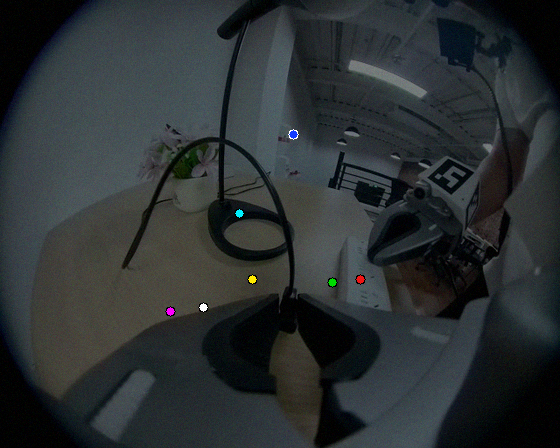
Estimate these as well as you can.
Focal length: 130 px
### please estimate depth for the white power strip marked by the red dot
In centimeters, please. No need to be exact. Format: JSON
{"estimate_cm": 14}

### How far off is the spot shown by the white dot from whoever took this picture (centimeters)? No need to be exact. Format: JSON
{"estimate_cm": 11}

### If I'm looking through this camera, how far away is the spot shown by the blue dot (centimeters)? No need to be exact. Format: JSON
{"estimate_cm": 227}

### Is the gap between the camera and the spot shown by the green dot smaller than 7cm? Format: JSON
{"estimate": false}

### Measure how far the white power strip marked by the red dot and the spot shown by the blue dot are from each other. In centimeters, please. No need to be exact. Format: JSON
{"estimate_cm": 282}

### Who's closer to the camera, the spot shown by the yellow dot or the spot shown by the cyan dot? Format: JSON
{"estimate": "spot shown by the yellow dot"}

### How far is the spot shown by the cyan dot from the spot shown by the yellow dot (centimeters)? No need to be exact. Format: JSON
{"estimate_cm": 15}

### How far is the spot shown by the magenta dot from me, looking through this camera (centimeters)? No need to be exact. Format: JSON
{"estimate_cm": 10}

